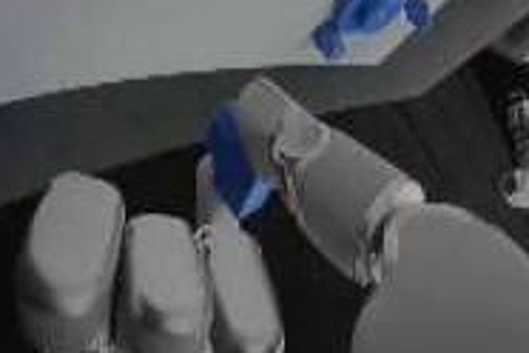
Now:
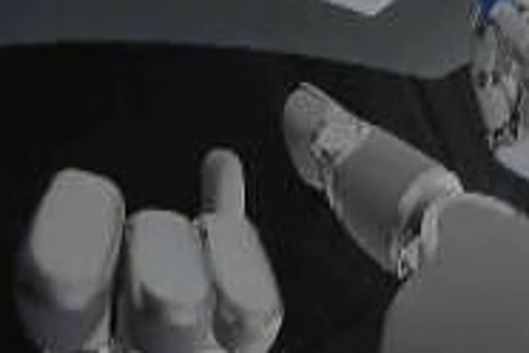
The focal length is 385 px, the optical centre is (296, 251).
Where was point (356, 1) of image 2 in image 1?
[367, 57]
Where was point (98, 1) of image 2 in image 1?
[102, 133]
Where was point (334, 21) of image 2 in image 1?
[338, 80]
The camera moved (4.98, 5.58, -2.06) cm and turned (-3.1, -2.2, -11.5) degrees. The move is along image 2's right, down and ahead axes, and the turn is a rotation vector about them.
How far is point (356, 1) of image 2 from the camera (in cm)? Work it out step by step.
In image 1: (367, 57)
Lens distortion: too large to triangulate
Estimated depth ≈ 38.0 cm
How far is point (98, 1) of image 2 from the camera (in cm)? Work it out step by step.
In image 1: (102, 133)
Lens distortion: too large to triangulate
Estimated depth ≈ 24.5 cm
